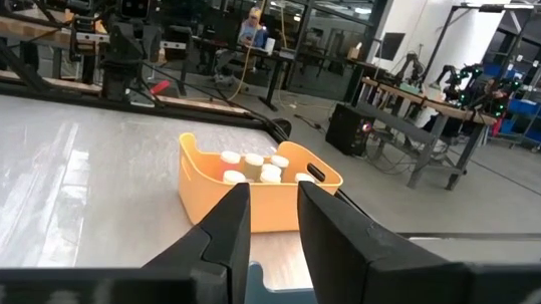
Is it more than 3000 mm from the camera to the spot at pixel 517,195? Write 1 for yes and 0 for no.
1

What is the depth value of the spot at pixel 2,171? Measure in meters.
Approx. 0.369 m

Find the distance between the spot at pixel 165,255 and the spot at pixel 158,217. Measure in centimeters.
Approx. 33.8 cm

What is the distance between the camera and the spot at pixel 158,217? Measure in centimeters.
Approx. 37.6 cm

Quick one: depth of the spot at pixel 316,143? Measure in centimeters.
Approx. 386.4 cm

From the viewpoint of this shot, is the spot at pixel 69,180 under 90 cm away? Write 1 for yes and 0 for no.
1

